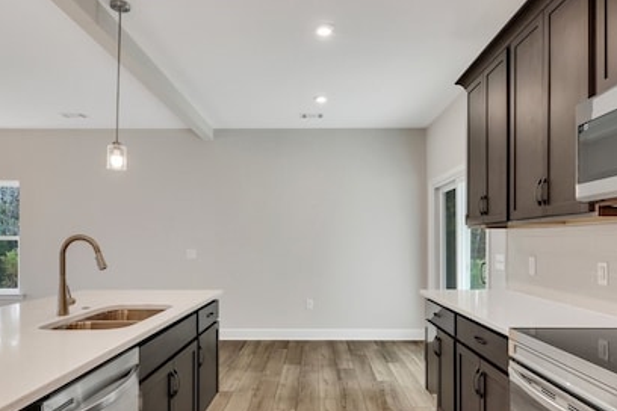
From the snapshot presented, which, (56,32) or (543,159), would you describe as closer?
(543,159)

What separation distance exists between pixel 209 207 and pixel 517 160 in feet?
13.8

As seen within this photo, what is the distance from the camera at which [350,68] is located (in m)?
3.92

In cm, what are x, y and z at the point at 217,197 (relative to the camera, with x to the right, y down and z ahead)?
(-118, -9, 601)

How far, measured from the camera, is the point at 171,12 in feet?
9.86

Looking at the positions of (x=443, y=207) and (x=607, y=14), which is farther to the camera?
(x=443, y=207)

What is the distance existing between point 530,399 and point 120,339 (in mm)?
1524

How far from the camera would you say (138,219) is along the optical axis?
6.05 meters

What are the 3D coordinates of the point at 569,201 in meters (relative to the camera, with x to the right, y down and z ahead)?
(1.14, -0.01, 2.03)

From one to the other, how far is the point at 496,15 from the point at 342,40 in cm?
101

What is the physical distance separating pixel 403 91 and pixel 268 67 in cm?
136

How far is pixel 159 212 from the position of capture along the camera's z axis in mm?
6039

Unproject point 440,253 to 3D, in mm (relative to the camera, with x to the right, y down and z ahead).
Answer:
(1601, 590, 5561)

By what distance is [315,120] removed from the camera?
220 inches

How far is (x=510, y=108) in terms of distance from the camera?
2.69 metres

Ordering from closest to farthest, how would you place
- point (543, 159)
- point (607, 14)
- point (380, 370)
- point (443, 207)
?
1. point (607, 14)
2. point (543, 159)
3. point (380, 370)
4. point (443, 207)

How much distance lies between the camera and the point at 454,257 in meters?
5.33

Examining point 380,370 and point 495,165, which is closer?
point 495,165

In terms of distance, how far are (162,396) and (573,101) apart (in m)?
2.29

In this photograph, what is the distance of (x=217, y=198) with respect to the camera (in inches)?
237

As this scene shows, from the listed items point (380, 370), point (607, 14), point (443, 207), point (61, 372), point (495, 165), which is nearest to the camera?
point (61, 372)

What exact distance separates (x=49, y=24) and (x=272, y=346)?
3.88 m

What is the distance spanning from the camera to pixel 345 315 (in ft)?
19.1
